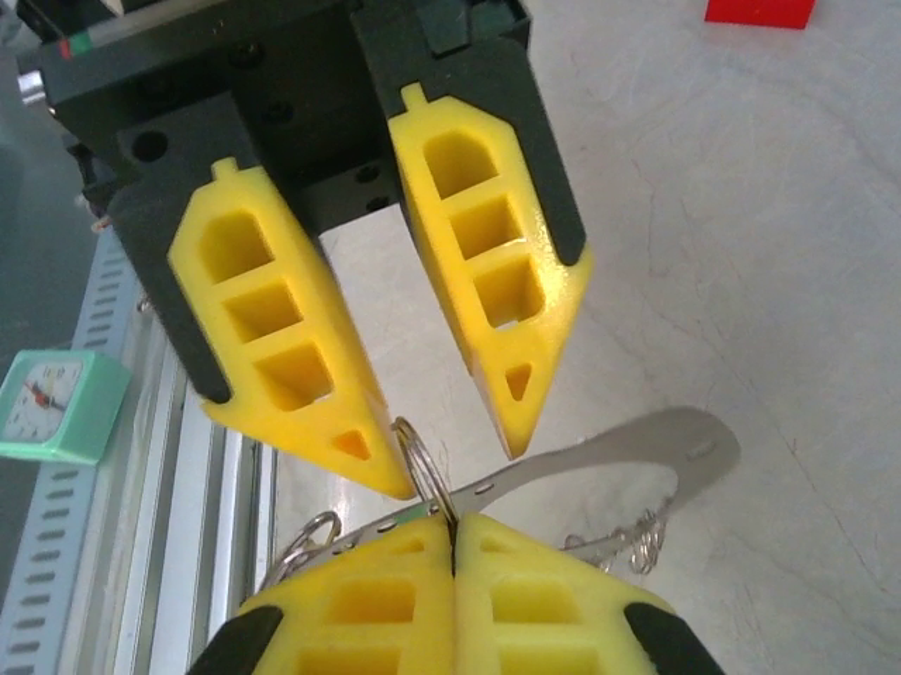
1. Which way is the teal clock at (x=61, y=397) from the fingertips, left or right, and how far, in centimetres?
21.9 centimetres left.
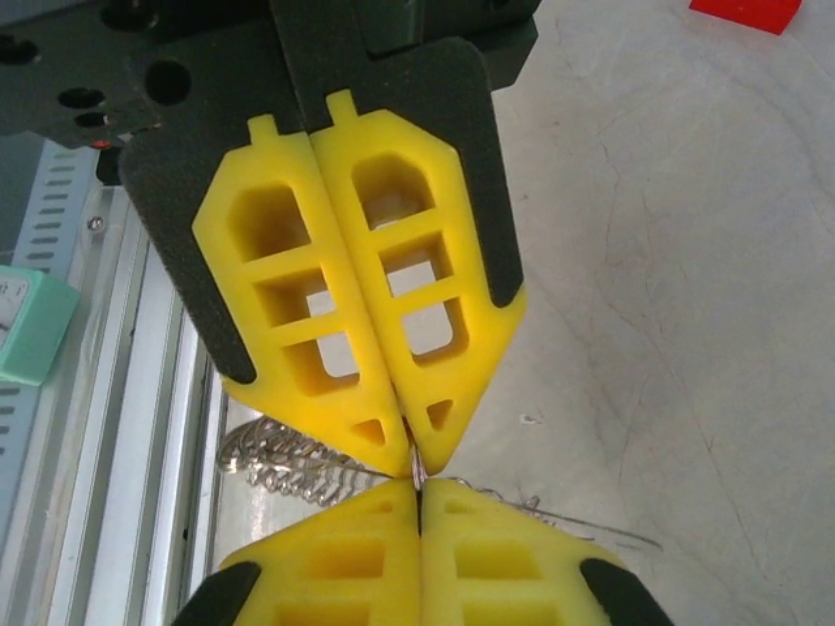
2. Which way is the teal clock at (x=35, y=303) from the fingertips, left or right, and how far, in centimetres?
20.8 centimetres left.
